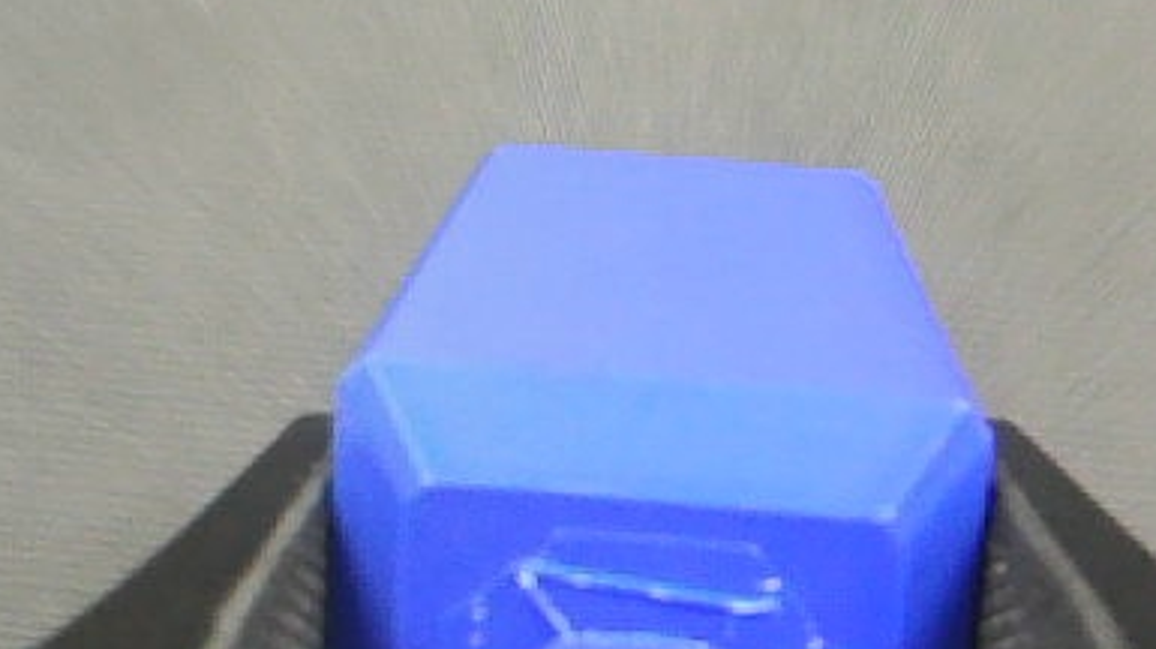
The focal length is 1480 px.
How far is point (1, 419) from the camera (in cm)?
32.6
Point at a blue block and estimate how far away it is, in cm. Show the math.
Location: (665, 446)
Opposite edges: (338, 531), (974, 556)
Apparent size = √((974 − 338)² + (556 − 531)²) = 636 px
Physical size ≈ 4.4 cm
Depth = focal length × physical size / apparent size = 1480 × 4.4 / 636 = 10.2 cm
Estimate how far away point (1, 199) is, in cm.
34.2
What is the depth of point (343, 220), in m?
0.335
